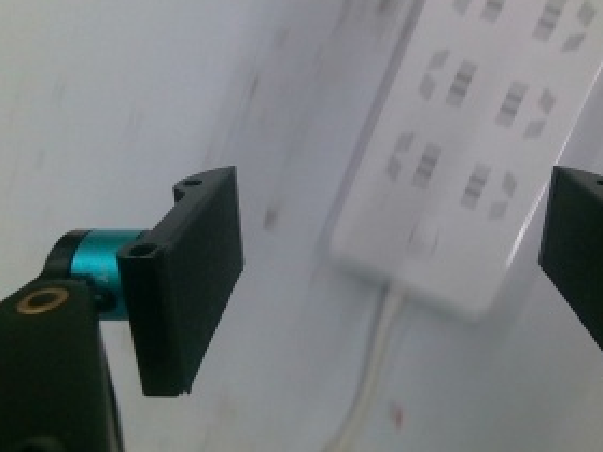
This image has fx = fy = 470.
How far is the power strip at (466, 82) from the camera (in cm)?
21.7
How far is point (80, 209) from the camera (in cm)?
29.0
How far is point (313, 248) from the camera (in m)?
0.268
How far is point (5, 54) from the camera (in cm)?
28.9
